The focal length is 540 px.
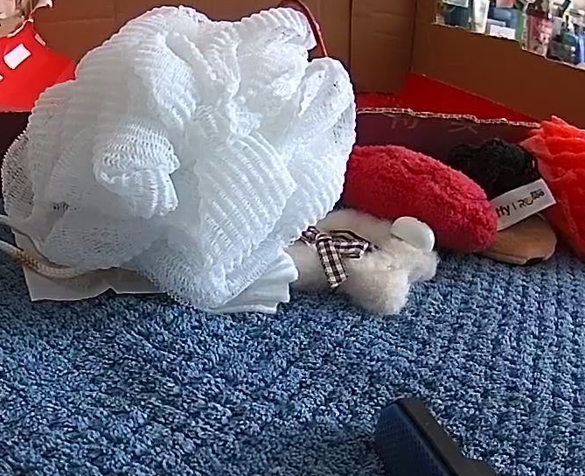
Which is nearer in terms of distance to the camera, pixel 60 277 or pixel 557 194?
pixel 60 277

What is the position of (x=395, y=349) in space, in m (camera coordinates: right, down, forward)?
(0.029, 0.030, 0.146)

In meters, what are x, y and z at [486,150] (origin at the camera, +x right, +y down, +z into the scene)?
(0.084, -0.036, 0.218)

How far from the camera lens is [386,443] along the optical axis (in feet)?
0.35

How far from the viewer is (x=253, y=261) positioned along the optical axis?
143 millimetres

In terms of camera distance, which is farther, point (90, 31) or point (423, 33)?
point (423, 33)

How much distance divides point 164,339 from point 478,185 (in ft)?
0.48

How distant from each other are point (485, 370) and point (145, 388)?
3.57 inches

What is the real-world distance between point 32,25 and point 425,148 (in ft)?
1.01

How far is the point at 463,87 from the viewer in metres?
0.43

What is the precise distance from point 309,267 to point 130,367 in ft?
0.22

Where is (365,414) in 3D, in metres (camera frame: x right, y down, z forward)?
(0.018, 0.040, 0.121)

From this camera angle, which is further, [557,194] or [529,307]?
[557,194]

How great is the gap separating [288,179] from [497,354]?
7.9 centimetres

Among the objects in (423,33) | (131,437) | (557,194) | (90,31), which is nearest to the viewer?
(131,437)

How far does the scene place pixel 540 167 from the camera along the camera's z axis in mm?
228

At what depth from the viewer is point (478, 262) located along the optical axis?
0.674 ft

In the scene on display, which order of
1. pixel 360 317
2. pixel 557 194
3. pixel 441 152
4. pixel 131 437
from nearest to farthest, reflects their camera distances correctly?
pixel 131 437 < pixel 360 317 < pixel 557 194 < pixel 441 152

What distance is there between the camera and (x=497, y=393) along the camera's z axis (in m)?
0.13

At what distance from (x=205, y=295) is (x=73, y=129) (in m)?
0.05

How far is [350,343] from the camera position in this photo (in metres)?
0.15

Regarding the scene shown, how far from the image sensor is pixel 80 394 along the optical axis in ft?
0.37

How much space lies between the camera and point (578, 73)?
0.984 feet
